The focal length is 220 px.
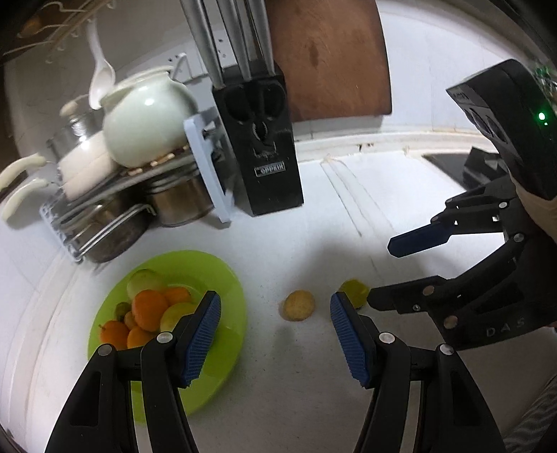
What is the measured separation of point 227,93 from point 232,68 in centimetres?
3.7

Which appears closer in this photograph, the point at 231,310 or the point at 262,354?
the point at 262,354

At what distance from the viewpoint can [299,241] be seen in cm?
27.6

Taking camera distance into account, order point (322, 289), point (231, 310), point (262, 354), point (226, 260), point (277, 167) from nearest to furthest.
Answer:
point (262, 354), point (231, 310), point (322, 289), point (226, 260), point (277, 167)

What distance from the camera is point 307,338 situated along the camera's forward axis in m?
0.17

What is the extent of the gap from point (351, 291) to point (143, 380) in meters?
0.17

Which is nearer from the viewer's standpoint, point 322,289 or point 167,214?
point 322,289

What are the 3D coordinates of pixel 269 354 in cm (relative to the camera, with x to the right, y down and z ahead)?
(-0.7, 11.1, 16.9)

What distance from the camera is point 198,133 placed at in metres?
0.24

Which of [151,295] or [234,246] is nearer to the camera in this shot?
[151,295]

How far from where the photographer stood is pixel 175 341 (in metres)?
0.07

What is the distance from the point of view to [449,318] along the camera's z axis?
0.224 feet

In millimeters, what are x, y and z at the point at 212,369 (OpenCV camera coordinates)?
(-55, 118, 149)

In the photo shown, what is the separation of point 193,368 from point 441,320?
109 mm

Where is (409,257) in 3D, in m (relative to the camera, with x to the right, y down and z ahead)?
(0.150, 0.034, 0.219)

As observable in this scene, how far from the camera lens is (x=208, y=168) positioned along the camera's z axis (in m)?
0.26

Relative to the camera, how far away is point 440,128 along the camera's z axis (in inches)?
17.07

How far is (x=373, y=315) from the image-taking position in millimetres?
177

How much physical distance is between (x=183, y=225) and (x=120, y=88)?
0.840ft

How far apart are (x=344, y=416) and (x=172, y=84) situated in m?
0.41

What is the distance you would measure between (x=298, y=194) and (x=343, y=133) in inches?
9.51

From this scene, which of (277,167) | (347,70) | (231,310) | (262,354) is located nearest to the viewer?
(262,354)

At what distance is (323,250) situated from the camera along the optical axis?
25.7 centimetres
